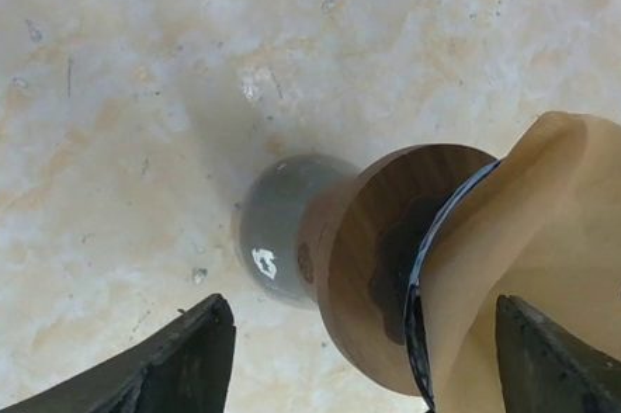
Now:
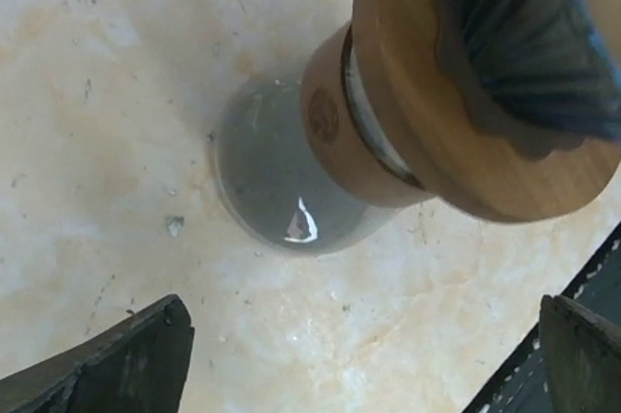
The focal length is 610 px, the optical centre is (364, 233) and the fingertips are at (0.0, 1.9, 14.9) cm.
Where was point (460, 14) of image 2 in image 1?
[393, 268]
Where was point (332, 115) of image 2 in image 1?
[309, 268]
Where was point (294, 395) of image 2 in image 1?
[272, 405]
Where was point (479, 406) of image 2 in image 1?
out of view
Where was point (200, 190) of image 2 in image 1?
[222, 249]
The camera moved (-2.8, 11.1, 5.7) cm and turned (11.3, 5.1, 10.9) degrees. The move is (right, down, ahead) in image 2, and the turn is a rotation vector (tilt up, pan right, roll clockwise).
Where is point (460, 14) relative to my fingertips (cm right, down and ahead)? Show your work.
Match in image 1: (393, 268)
Lens distortion: small
Corrected for the turn = (393, 268) rotated by (-11.3, -5.1, -10.9) degrees = (357, 390)
Disparity in y = 390 - 14 = 376 px
Pixels from centre = 390 - 233 = 157 px
Depth = (focal length × move down - pixels from centre × move ahead) / disparity = (610 × 11.1 - 157 × 5.7) / 376 = (6771 - 894.9) / 376 = 5876.1 / 376 = 15.6 cm
Right of the camera = (x - centre x) × depth / focal length = (460 - 364) × 15.6 / 610 = 2.5 cm
Down from the camera = (y - centre y) × depth / focal length = (14 - 233) × 15.6 / 610 = -5.6 cm
From the fingertips = (right, down, depth) - fingertips = (2.5, -5.6, 15.6) - (0.0, 1.9, 14.9) = (2.5, -7.5, 0.7) cm
Between the fingers? no
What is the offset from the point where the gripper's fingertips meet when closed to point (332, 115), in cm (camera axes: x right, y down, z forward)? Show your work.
Match in image 1: (309, 268)
Lens distortion: small
Corrected for the turn = (309, 268) rotated by (-11.3, -5.1, -10.9) degrees = (271, 408)
Disparity in y = 408 - 115 = 293 px
Pixels from centre = 408 - 233 = 175 px
Depth = (focal length × move down - pixels from centre × move ahead) / disparity = (610 × 11.1 - 175 × 5.7) / 293 = (6771 - 997.5) / 293 = 5773.5 / 293 = 19.7 cm
Right of the camera = (x - centre x) × depth / focal length = (332 - 364) × 19.7 / 610 = -1.0 cm
Down from the camera = (y - centre y) × depth / focal length = (115 - 233) × 19.7 / 610 = -3.8 cm
From the fingertips = (right, down, depth) - fingertips = (-1.0, -3.8, 19.7) - (0.0, 1.9, 14.9) = (-1.0, -5.7, 4.8) cm
Between the fingers? no
